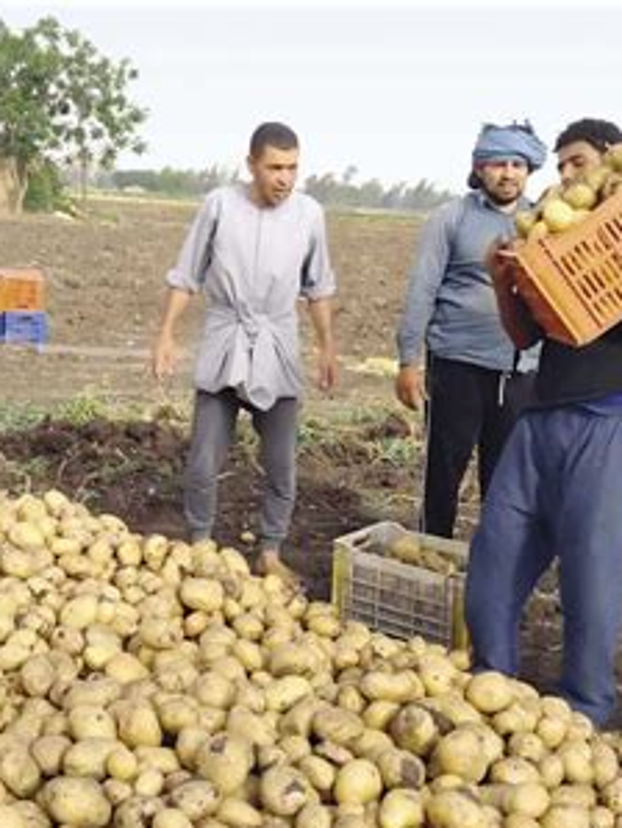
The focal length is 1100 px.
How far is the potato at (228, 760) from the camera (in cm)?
254.5
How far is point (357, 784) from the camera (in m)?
2.56
